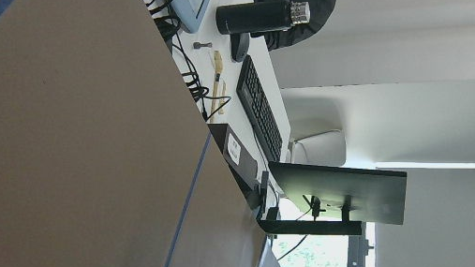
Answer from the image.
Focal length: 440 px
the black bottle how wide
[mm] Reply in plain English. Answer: roughly 70 millimeters
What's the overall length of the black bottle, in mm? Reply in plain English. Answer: Looks like 228 millimeters.
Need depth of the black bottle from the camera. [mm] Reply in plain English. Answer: That's 1039 millimeters.
